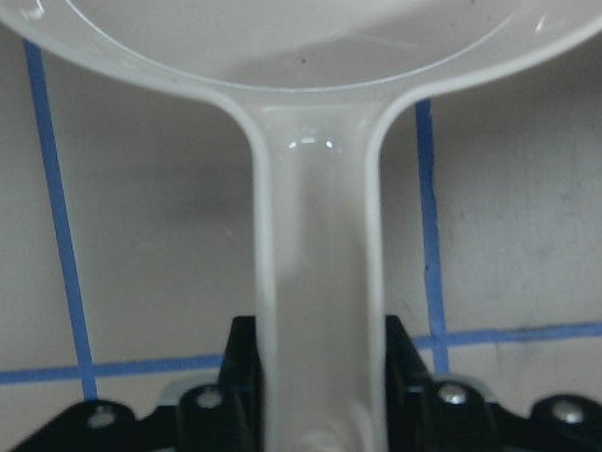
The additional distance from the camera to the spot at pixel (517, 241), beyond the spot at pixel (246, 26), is 18 centimeters.
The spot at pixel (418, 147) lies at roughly 38 centimeters from the camera.
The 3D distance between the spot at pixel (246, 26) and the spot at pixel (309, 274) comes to 11 centimeters.
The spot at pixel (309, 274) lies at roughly 14 centimeters from the camera.
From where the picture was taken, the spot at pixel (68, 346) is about 39 centimeters away.
